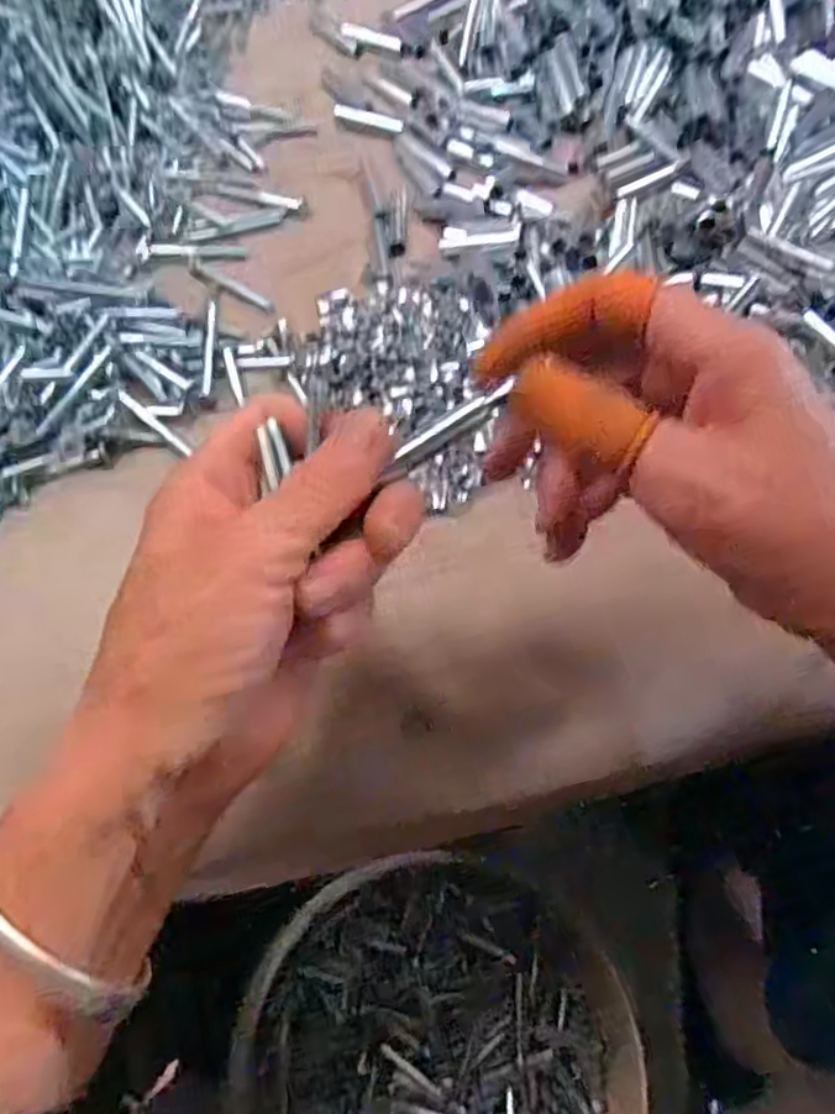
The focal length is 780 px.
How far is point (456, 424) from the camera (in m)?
0.24
